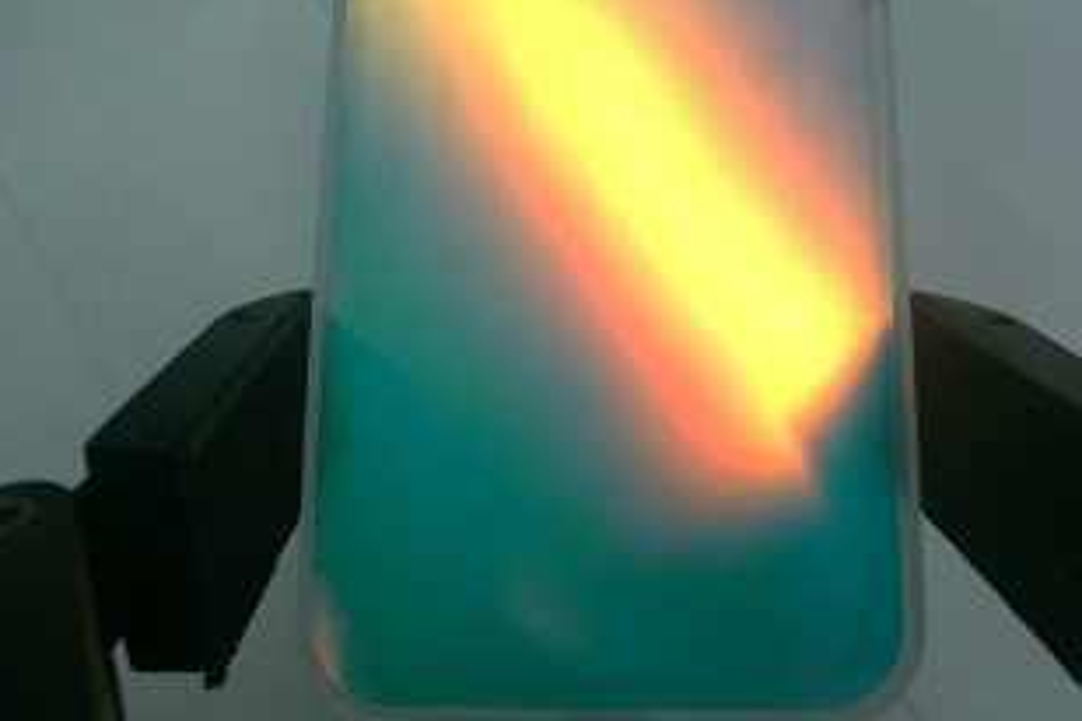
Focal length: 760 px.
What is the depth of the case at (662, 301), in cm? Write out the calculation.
Real size ≈ 6.5 cm
Endpoints: (316, 301), (905, 301)
Apparent size = 905 − 316 = 589 px
Depth = focal length × real size ÷ apparent size = 760 × 6.5 ÷ 589 = 8.4 cm
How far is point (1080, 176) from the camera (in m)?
0.166
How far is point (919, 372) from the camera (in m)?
0.085
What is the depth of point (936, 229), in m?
0.164
